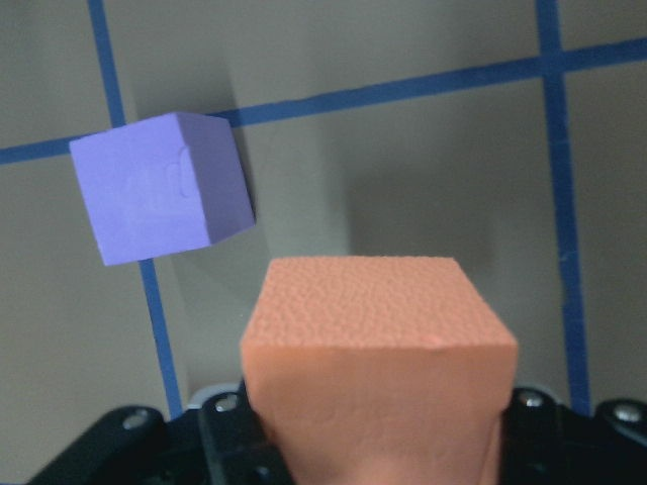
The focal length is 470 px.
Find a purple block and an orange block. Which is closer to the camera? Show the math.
Purple block: at (163, 179), depth ≈ 21.3 cm
Orange block: at (378, 359), depth ≈ 9.6 cm
Compare the depths: 9.6 < 21.3
Closer: orange block
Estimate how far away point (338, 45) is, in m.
0.248
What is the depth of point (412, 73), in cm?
24.2
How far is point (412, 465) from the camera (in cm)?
10.5
